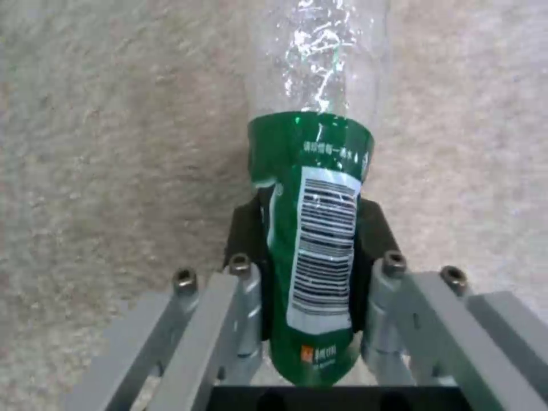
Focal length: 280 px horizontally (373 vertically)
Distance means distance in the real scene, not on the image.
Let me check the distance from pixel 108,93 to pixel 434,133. They're about 171 millimetres apart.
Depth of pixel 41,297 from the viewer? Pixel 41,297 sits about 102 millimetres away.
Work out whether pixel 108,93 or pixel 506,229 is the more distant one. Pixel 506,229 is the more distant one.
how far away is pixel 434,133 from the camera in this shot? That's 166 millimetres.
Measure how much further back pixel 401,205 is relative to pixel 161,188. Something like 49 millimetres.
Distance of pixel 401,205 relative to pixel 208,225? Close to 112 millimetres.
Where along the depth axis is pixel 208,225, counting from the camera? Roughly 121 millimetres.
